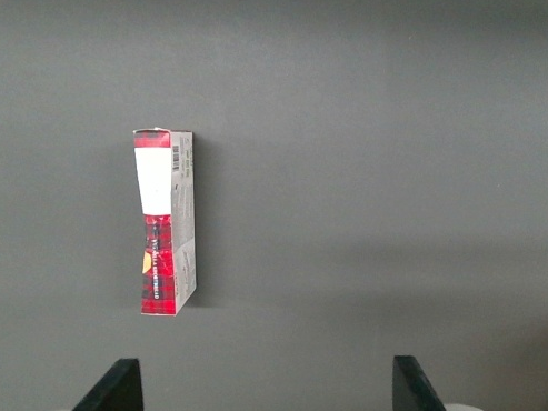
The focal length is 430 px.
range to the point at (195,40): 52.1 centimeters
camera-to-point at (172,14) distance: 51.8 centimeters
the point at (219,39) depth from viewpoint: 51.9 centimeters
